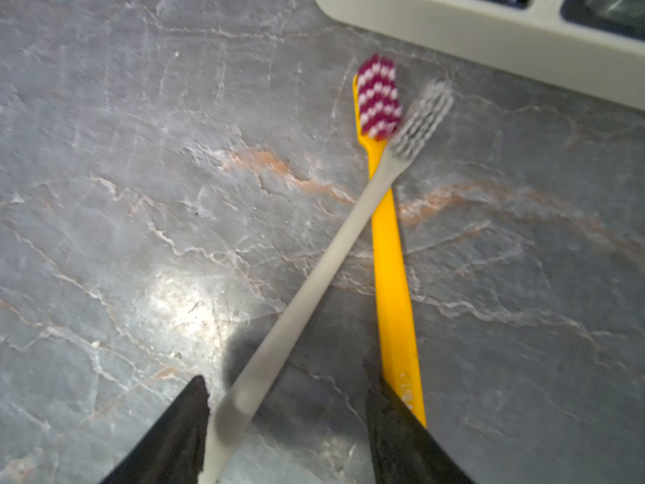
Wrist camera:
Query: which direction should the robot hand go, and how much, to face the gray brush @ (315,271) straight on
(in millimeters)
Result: 11 to the right; 32 up
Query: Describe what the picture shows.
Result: A pale grey toothbrush lies across a yellow one on a grey marbled surface, with black gripper fingers at the bottom and part of a pale object at the top right.
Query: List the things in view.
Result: two toothbrushes, a pale object with dark parts, black gripper fingers, a marbled surface
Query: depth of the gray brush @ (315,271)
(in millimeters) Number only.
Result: 101
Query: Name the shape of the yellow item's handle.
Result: long, flat and narrow
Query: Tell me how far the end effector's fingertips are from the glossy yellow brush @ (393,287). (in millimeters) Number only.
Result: 51
